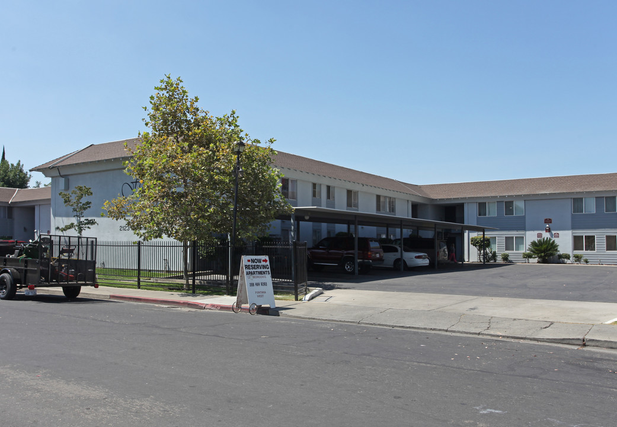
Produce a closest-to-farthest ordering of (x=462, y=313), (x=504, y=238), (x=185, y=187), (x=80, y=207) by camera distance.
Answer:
(x=462, y=313) → (x=185, y=187) → (x=80, y=207) → (x=504, y=238)

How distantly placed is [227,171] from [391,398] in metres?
13.3

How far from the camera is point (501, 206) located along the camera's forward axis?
4544 centimetres

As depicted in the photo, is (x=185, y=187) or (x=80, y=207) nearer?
(x=185, y=187)

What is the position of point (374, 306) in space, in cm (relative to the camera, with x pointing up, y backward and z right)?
(-264, -1475, 187)

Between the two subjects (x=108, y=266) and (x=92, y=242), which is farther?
(x=108, y=266)

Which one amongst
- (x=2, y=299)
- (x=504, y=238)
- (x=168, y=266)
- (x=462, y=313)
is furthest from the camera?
(x=504, y=238)

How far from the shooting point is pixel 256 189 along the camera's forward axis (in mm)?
19062

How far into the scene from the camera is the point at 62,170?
107 ft

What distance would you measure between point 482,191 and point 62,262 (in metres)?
39.6

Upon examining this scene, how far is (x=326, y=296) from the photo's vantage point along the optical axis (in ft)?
56.6

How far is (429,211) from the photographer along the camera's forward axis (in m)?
51.4

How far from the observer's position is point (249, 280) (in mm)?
13961

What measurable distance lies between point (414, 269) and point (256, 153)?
1751 cm

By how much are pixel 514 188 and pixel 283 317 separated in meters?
37.7

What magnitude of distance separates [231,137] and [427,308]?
31.8 feet

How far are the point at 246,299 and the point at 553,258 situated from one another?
35315 millimetres

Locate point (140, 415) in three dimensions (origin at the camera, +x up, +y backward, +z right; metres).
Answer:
(-1.97, -5.06, -1.65)

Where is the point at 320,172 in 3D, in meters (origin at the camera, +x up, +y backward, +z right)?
(3.02, -37.94, 0.87)

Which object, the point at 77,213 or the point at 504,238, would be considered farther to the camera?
the point at 504,238

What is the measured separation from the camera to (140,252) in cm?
2061

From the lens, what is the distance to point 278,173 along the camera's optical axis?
774 inches

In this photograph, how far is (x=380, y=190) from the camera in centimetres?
4338
